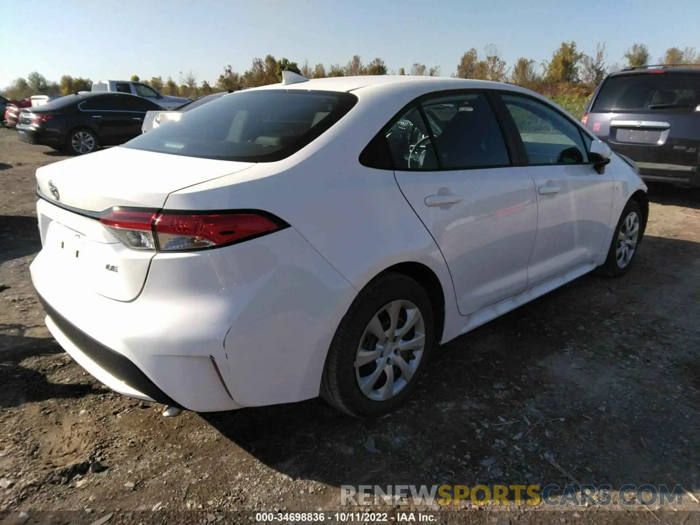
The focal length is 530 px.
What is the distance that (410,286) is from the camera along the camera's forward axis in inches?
101

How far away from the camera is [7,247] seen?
5352 millimetres

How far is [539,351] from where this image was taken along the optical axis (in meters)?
3.40

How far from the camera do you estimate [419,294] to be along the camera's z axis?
263 centimetres

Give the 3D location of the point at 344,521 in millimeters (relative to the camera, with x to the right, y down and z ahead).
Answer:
(-21, 1018, 2074)

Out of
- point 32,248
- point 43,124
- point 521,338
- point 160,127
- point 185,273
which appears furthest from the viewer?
point 43,124

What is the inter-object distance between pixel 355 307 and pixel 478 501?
0.95 meters

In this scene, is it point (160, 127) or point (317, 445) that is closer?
point (317, 445)

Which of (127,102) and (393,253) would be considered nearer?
(393,253)

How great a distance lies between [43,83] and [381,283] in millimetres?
73521

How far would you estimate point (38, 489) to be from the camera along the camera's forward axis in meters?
2.18

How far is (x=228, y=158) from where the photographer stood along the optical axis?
7.50ft

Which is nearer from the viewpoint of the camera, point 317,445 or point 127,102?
point 317,445

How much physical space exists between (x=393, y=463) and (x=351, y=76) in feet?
7.17

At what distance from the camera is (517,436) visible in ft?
8.39

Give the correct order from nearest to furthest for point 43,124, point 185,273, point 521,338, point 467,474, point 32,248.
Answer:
point 185,273 → point 467,474 → point 521,338 → point 32,248 → point 43,124

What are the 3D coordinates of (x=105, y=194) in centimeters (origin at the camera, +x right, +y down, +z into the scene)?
(-95, -27, 206)

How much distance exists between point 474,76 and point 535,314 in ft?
101

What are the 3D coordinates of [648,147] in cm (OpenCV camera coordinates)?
(399, -154, 706)

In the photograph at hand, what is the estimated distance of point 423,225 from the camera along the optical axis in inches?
101

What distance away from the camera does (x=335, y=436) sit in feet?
8.39

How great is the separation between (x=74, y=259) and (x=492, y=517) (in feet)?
6.73

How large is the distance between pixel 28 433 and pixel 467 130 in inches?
109
